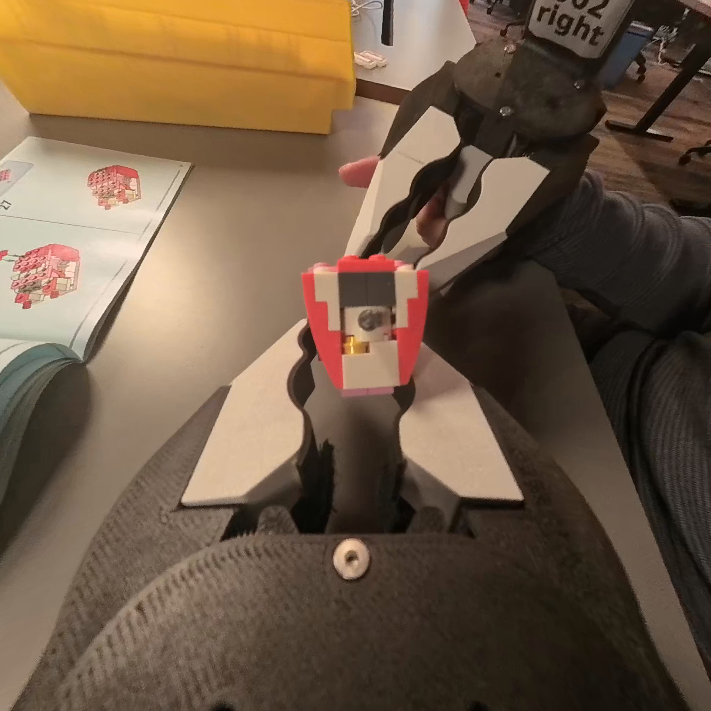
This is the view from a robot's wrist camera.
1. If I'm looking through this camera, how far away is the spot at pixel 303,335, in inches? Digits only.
4.8
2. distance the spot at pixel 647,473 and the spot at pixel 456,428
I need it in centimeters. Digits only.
20.6
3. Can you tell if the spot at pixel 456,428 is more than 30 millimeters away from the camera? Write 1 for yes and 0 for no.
1
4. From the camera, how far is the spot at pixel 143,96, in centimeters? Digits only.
25.9
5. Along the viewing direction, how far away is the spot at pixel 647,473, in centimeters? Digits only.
19.3
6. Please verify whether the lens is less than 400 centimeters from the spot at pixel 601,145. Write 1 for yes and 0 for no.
1
